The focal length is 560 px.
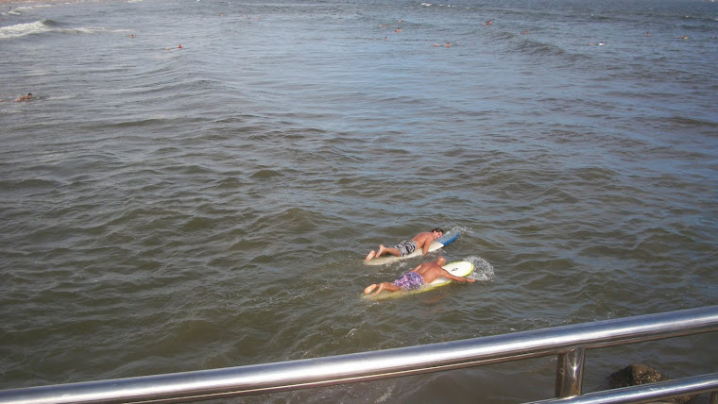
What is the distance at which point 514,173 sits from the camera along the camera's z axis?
34.9ft

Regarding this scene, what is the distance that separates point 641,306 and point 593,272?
0.83 meters

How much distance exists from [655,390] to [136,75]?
20.5 meters

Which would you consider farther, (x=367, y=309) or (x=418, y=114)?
(x=418, y=114)

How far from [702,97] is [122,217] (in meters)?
16.3

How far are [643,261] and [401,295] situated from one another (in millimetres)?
3470

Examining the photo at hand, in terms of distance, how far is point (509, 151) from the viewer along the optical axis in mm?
11797

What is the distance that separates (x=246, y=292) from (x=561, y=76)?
53.2ft

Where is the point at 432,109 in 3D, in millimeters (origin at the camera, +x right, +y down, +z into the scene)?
(2003, -2520, 15227)

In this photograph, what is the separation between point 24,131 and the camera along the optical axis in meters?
13.1

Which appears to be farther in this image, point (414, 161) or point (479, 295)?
point (414, 161)

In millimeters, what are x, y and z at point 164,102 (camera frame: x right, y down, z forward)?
(-5473, -2810, 15688)

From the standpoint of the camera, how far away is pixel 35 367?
565 centimetres

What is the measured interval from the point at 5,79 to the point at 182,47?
8.42 metres

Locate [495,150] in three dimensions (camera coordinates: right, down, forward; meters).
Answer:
(2.92, -1.10, 11.88)

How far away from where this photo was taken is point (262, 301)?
22.1 feet

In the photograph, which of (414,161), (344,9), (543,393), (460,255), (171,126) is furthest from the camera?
(344,9)

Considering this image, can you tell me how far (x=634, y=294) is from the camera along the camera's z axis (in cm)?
690

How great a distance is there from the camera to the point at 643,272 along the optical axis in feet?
24.2

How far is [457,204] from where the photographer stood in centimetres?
942

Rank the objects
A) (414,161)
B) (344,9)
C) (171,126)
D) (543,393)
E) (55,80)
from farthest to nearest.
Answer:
(344,9) → (55,80) → (171,126) → (414,161) → (543,393)

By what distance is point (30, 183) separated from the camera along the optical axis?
396 inches

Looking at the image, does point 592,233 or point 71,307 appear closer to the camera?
point 71,307
